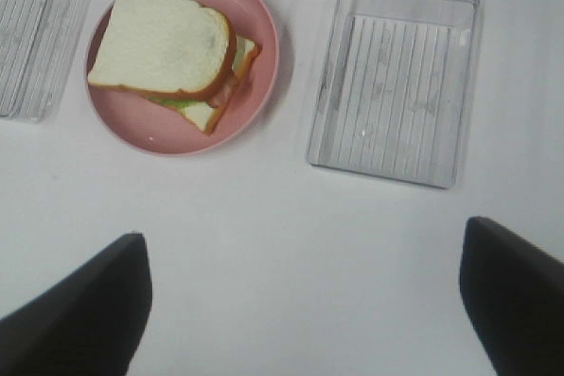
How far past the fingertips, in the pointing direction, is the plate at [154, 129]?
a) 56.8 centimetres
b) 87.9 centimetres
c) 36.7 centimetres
c
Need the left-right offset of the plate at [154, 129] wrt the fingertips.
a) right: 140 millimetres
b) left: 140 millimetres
b
